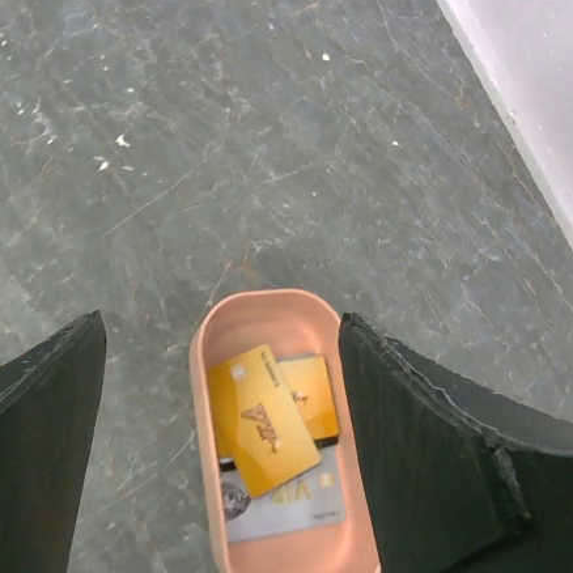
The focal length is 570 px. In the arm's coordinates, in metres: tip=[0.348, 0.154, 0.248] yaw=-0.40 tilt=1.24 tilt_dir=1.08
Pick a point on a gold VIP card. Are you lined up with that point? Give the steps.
Gold VIP card: at (263, 436)
Spot straight below the gripper: (126, 404)
Gap right in the image ≈ 0.087 m
Gap up in the image ≈ -0.019 m
Image right, in the arm's axes = (cos(yaw), sin(yaw)) = (cos(-0.40), sin(-0.40)) = (0.921, -0.389)
Image up, in the arm's axes = (-sin(yaw), cos(yaw)) = (0.389, 0.921)
Move = gap right · image right + gap up · image up = 0.087 · (0.921, -0.389) + (-0.019) · (0.389, 0.921) = (0.073, -0.051) m
Goal = tip + move = (0.348, 0.154) + (0.073, -0.051) = (0.421, 0.103) m
Distance to move = √(0.073² + (-0.051)²) = 0.089 m
Lined up (within 0.02 m)? 0.089 ≥ 0.02, so no
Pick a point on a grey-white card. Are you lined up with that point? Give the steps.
Grey-white card: at (301, 506)
Spot straight below the gripper: (126, 404)
Gap right in the image ≈ 0.116 m
Gap up in the image ≈ -0.063 m
Image right, in the arm's axes = (cos(yaw), sin(yaw)) = (cos(-0.40), sin(-0.40)) = (0.921, -0.389)
Image up, in the arm's axes = (-sin(yaw), cos(yaw)) = (0.389, 0.921)
Move = gap right · image right + gap up · image up = 0.116 · (0.921, -0.389) + (-0.063) · (0.389, 0.921) = (0.082, -0.103) m
Goal = tip + move = (0.348, 0.154) + (0.082, -0.103) = (0.430, 0.051) m
Distance to move = √(0.082² + (-0.103)²) = 0.132 m
Lined up (within 0.02 m)? 0.132 ≥ 0.02, so no
